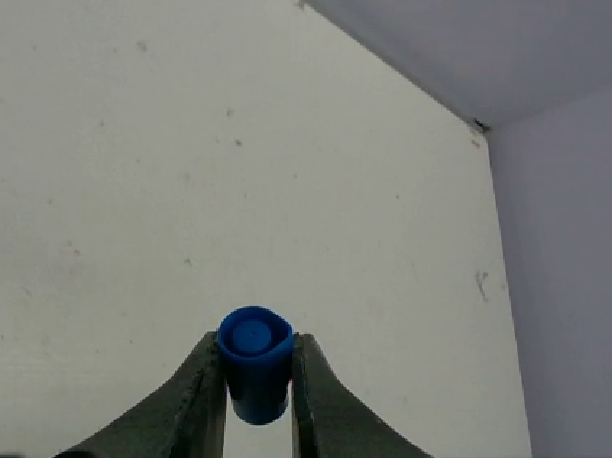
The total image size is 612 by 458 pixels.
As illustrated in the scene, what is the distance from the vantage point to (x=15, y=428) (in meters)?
0.297

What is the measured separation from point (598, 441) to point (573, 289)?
213mm

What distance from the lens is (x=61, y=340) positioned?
329 mm

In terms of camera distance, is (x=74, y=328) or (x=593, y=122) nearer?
(x=74, y=328)

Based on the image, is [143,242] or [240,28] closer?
[143,242]

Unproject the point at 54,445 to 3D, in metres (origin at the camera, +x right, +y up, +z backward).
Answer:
(-0.142, -0.122, -0.309)

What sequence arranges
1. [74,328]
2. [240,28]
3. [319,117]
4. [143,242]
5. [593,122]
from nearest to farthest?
[74,328]
[143,242]
[240,28]
[319,117]
[593,122]

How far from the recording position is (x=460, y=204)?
0.792m

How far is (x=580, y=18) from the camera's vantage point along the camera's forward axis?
0.718m

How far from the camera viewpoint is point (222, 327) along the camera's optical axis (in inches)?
5.06

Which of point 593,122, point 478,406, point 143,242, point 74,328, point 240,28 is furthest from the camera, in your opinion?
point 593,122

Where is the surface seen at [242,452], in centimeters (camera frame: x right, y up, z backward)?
(-4.7, -16.4, -40.5)

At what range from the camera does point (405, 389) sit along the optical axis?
1.899 feet

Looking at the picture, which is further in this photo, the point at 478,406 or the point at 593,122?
the point at 593,122

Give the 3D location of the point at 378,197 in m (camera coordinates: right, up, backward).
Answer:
(0.080, 0.035, -0.632)

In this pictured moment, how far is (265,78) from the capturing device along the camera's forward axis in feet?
1.767

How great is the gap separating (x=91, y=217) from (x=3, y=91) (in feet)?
0.301

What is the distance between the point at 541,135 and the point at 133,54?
71.0cm

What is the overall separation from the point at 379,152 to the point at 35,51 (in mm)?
394

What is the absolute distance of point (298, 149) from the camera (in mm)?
549

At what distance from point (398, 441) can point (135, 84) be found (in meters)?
0.396

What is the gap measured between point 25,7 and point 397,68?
51.1 centimetres

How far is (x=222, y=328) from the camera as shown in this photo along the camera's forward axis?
12.8 cm
